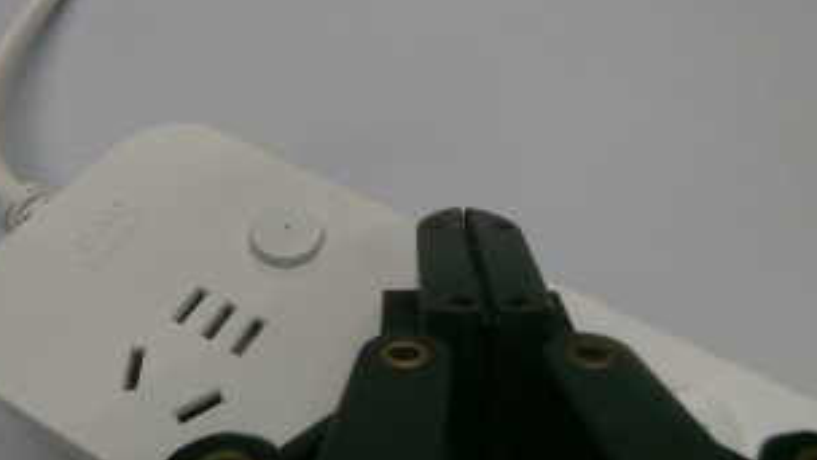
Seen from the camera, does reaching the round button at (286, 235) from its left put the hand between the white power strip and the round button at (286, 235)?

Yes

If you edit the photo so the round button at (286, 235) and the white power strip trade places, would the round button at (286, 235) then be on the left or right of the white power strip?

Left

